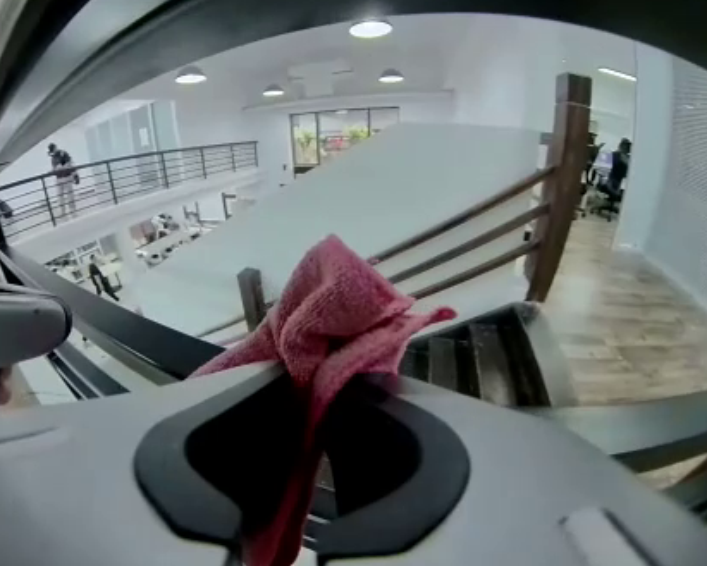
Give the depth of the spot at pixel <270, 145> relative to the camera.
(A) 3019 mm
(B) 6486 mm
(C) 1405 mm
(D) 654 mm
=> B
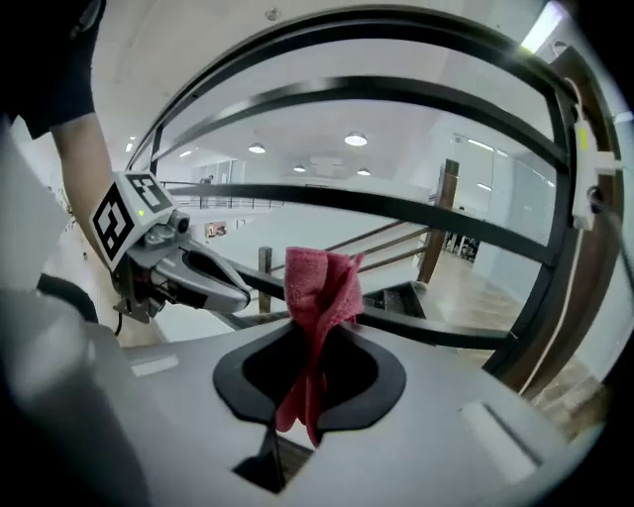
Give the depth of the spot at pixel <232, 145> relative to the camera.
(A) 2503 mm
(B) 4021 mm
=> B
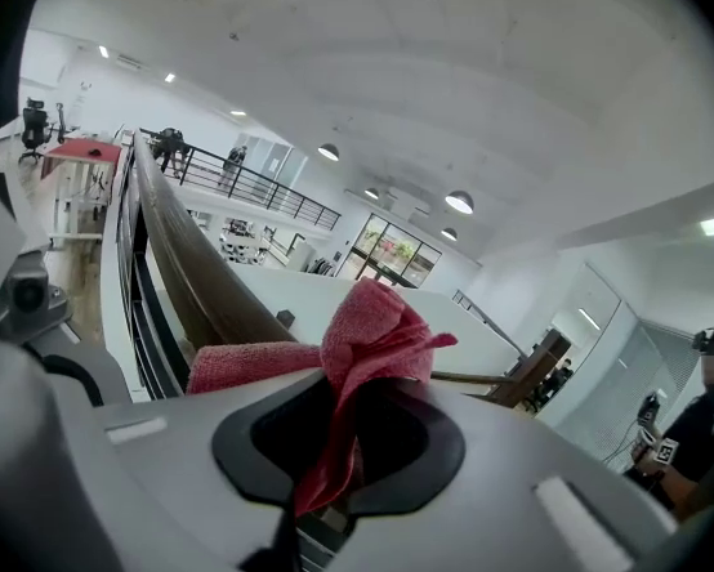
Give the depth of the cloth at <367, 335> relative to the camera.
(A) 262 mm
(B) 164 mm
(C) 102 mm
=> C
